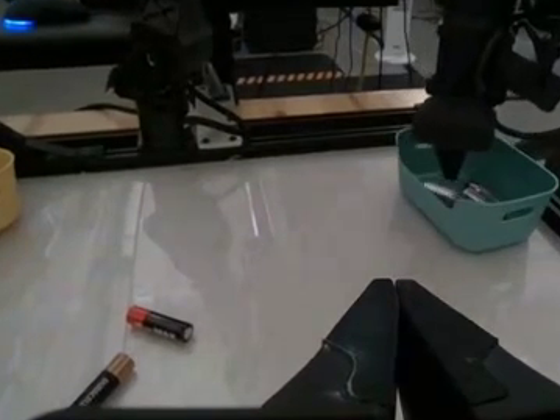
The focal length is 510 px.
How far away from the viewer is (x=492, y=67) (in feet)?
1.27

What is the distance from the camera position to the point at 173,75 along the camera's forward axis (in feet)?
1.74

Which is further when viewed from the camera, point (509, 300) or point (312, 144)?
point (312, 144)

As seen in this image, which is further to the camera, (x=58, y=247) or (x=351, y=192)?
(x=351, y=192)

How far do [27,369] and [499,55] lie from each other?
411 millimetres

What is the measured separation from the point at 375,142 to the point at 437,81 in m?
0.21

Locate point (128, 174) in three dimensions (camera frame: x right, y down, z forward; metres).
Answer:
(-0.162, -0.039, 0.574)

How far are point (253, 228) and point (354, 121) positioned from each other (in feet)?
0.82

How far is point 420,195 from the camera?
474 millimetres

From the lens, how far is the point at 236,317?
15.23 inches

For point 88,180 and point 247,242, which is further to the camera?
point 88,180

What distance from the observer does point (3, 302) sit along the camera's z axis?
1.355 ft

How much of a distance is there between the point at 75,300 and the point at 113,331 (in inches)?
1.97

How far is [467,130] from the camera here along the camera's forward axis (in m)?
0.38

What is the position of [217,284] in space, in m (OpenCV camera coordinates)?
(-0.049, 0.061, 0.418)

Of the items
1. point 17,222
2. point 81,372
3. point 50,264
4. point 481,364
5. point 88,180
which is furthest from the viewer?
point 88,180

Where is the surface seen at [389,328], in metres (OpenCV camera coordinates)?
(0.017, 0.019, 0.079)

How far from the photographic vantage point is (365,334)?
7.7 cm

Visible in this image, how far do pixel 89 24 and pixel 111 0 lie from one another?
73 millimetres

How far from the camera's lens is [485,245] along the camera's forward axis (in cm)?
42.9

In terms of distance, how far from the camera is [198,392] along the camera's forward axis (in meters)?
0.33

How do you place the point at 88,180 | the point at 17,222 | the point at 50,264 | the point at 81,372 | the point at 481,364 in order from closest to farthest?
1. the point at 481,364
2. the point at 81,372
3. the point at 50,264
4. the point at 17,222
5. the point at 88,180

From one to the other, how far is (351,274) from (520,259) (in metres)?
0.15
